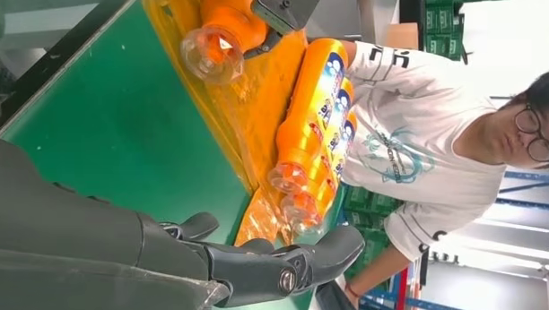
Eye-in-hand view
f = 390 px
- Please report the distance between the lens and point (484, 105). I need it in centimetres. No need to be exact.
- It's roughly 92 centimetres from the lens.
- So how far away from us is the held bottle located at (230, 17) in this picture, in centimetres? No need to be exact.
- I'd estimate 38 centimetres.
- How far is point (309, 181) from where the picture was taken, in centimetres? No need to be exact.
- Maybe 62 centimetres.
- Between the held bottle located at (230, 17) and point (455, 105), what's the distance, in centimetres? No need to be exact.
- ~72 centimetres
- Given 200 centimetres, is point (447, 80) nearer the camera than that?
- yep
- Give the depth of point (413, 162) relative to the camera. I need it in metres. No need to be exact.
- 1.02 metres.
